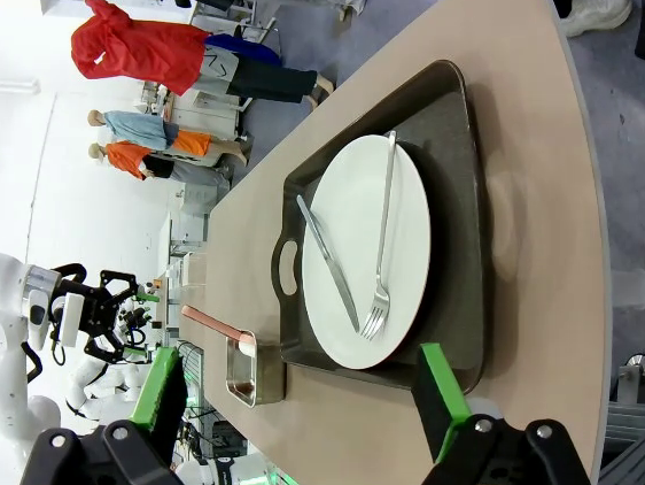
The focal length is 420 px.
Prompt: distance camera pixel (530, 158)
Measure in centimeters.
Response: Somewhere near 29.3 cm.

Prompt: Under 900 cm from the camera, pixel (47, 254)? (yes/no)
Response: yes

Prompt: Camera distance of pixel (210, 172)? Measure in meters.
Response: Roughly 4.610 m.

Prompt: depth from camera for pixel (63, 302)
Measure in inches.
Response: It's about 20.0 in away.

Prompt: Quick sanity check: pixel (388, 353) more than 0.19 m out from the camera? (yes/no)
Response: yes

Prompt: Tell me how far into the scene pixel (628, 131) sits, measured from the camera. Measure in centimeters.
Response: Approximately 91.2 cm.

